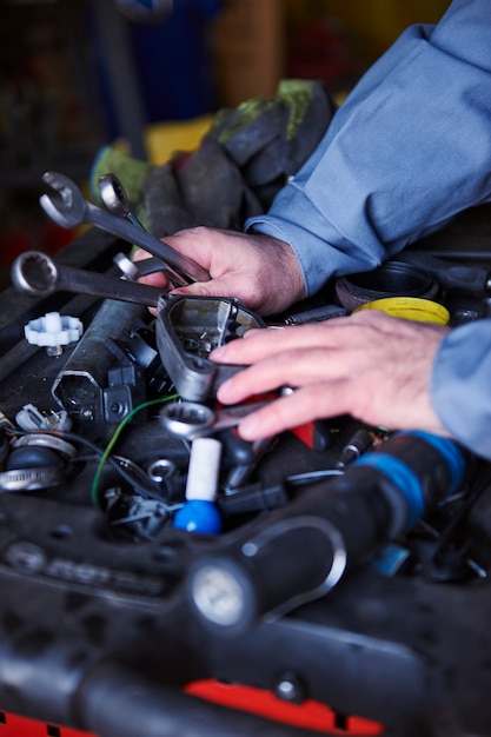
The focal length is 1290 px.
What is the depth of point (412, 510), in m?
0.938
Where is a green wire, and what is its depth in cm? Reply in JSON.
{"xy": [115, 440], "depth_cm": 108.0}
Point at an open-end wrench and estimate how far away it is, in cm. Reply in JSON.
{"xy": [120, 227], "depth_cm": 114.2}
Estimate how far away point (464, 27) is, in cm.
132.8
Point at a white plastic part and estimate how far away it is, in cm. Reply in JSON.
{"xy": [204, 469], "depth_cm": 100.7}
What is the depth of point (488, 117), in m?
1.301
